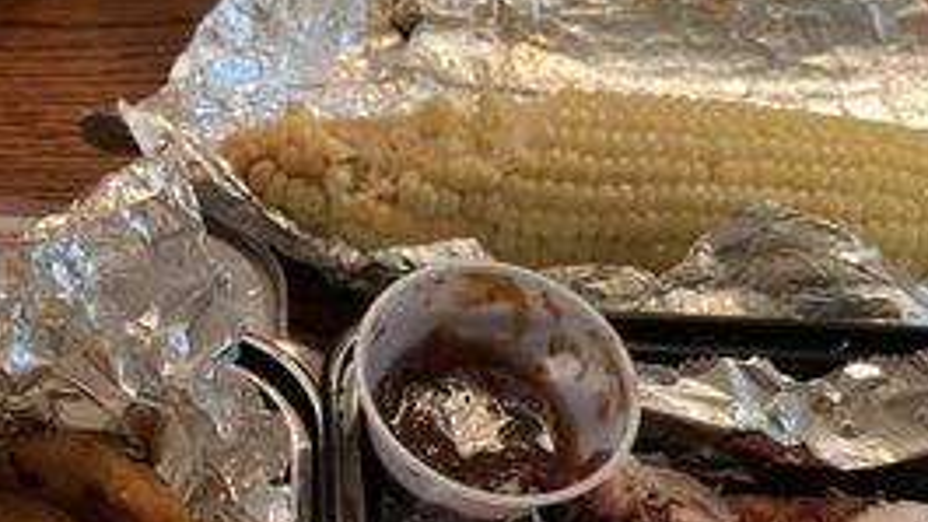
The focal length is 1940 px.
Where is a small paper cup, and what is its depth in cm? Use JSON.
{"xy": [520, 341], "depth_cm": 42.8}
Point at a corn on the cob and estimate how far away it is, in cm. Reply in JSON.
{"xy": [614, 176], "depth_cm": 46.8}
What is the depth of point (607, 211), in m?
0.47
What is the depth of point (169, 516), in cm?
39.5
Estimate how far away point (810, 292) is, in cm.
46.5
